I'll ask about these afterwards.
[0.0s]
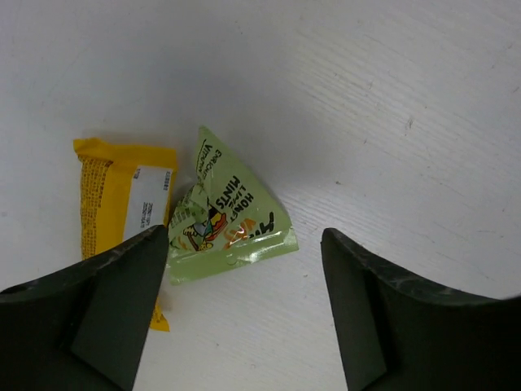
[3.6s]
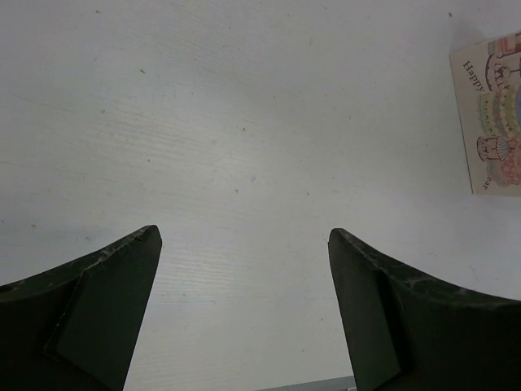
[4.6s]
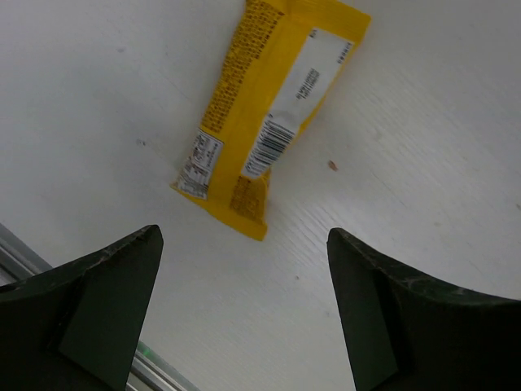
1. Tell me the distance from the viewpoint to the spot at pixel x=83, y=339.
3.3 in
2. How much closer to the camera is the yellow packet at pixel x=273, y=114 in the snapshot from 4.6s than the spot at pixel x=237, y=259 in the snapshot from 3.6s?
5.3 in
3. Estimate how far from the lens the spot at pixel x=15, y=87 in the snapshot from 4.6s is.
8.1 in
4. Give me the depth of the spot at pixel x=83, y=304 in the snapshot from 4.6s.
3.3 in
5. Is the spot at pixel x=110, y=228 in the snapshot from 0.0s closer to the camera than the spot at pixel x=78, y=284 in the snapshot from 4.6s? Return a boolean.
false
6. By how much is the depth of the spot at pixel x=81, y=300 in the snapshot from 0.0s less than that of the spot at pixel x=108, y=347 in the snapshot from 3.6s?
0.9 in
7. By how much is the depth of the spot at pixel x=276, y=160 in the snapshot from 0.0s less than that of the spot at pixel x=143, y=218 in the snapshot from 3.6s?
2.2 in
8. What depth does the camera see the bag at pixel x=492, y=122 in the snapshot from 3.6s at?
16.6 in
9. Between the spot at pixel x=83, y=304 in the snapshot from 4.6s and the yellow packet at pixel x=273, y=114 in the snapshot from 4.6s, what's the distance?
4.6 in
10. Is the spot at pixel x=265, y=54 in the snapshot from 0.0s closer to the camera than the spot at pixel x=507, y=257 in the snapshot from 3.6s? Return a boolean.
true
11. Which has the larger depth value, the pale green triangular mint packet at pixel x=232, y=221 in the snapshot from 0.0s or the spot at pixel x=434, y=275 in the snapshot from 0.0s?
the spot at pixel x=434, y=275 in the snapshot from 0.0s
